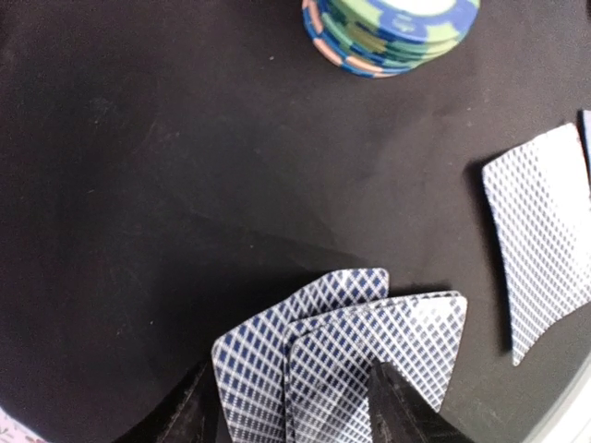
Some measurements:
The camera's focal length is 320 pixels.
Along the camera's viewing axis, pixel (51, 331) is 0.09 meters out.
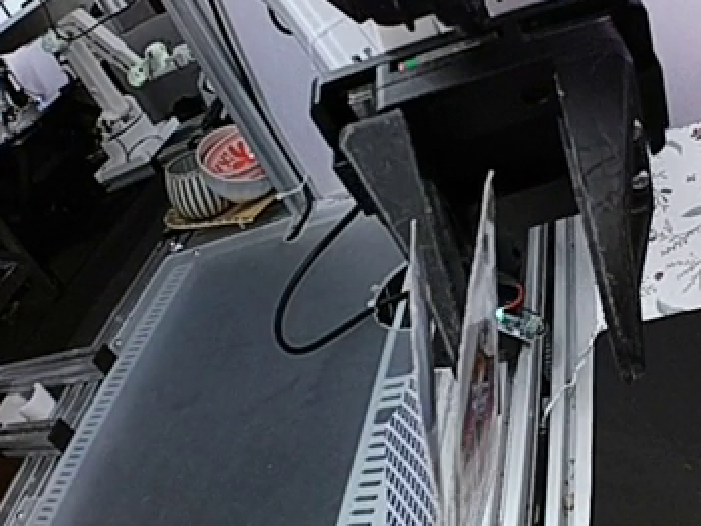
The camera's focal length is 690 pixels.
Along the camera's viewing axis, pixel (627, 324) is 0.14 meters out.
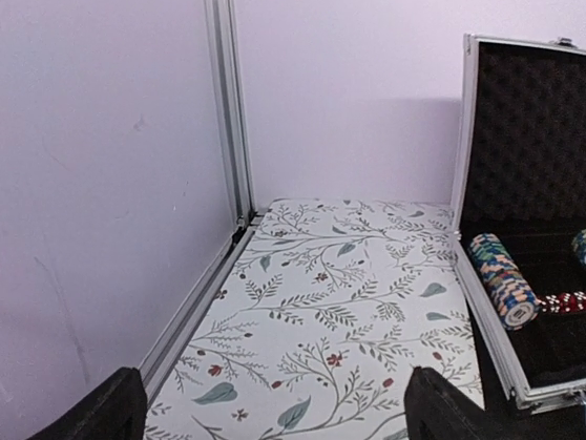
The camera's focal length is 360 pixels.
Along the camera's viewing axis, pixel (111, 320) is 0.29 meters out.
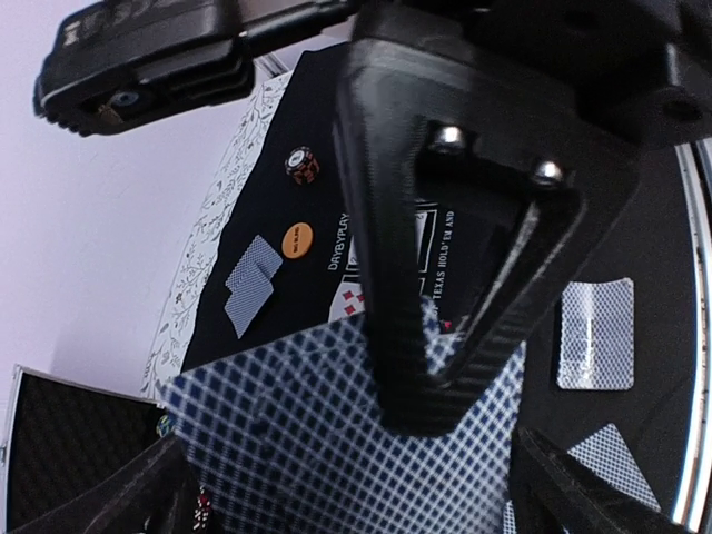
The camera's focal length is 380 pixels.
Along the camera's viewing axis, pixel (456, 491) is 0.09 meters out.
